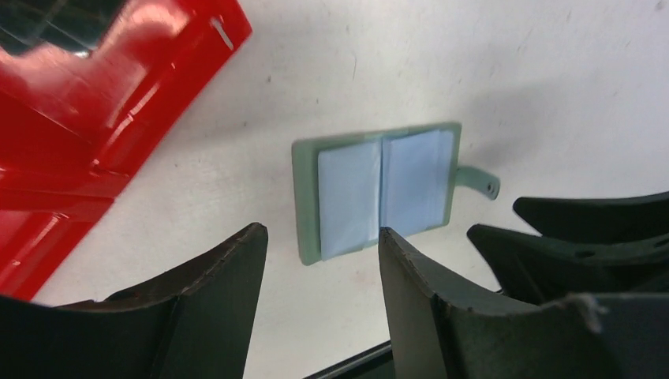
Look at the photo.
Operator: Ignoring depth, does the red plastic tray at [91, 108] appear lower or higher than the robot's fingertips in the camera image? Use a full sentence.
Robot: In the camera image, the red plastic tray at [91, 108] appears higher than the robot's fingertips.
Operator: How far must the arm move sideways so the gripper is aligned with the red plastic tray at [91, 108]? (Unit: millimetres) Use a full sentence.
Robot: Compared with the fingertips, the red plastic tray sits off to the side by 131 millimeters to the left.
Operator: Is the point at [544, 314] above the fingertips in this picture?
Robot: No.
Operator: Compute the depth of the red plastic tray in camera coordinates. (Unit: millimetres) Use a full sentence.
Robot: Seen from the camera, the red plastic tray lies at a depth of 189 millimeters.
